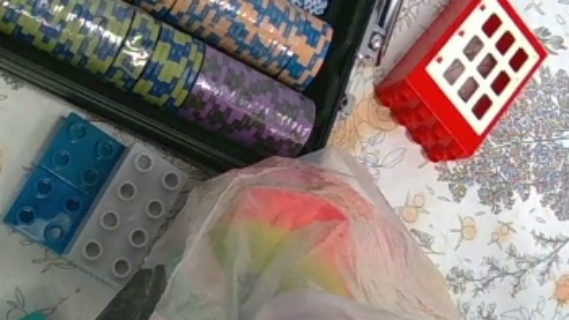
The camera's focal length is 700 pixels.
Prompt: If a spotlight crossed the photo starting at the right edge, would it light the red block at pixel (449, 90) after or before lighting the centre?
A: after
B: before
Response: B

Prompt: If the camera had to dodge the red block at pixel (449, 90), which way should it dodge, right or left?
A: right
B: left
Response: B

